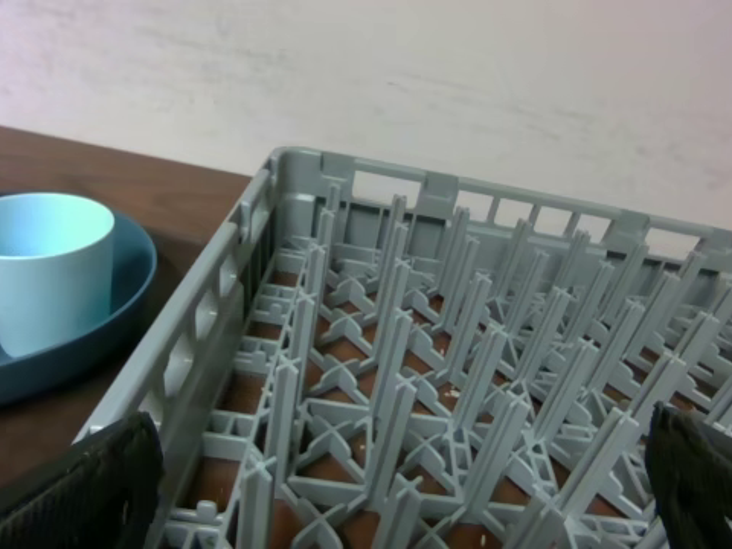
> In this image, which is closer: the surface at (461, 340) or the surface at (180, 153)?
The surface at (461, 340) is nearer.
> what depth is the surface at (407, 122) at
Around 56.1 centimeters.
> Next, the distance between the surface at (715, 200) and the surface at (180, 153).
Best guess: 64.7 centimeters.
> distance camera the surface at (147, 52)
Maybe 55.0 centimeters.
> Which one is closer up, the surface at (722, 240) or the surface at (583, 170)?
The surface at (722, 240) is closest.
